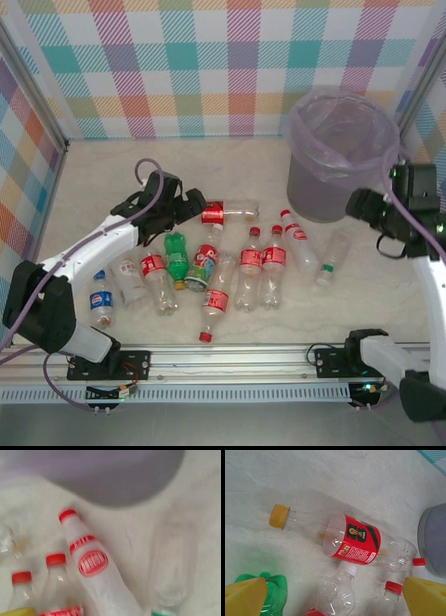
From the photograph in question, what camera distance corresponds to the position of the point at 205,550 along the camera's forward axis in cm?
36.1

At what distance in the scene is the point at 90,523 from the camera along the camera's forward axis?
428mm

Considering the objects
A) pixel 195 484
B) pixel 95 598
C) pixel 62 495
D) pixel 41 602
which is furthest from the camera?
pixel 62 495

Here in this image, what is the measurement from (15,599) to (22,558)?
73 mm

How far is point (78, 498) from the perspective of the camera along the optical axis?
44.3 centimetres

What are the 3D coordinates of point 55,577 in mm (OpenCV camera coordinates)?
(-81, 66, 394)

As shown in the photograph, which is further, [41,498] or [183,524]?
[41,498]

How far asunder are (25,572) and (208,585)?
27.3 centimetres

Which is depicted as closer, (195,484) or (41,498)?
(195,484)

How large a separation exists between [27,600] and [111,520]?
183 mm

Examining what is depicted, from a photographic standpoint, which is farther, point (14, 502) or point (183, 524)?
point (14, 502)

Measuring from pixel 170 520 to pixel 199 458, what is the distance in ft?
0.347

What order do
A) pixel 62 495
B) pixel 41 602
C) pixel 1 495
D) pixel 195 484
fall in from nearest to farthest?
1. pixel 195 484
2. pixel 41 602
3. pixel 62 495
4. pixel 1 495

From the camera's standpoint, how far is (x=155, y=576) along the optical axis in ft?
1.244

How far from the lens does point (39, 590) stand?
0.439 m

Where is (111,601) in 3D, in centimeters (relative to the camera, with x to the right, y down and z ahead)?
(0.1, 8.9, 34.2)

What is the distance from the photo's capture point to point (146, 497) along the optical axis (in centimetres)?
39.2

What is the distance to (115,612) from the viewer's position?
0.336 metres

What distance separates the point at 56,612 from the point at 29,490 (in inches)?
9.14

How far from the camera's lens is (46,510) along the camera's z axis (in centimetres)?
46.0

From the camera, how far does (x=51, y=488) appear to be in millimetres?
465

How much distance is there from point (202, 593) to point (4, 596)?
327 millimetres

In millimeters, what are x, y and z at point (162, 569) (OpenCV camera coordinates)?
(76, 54, 378)
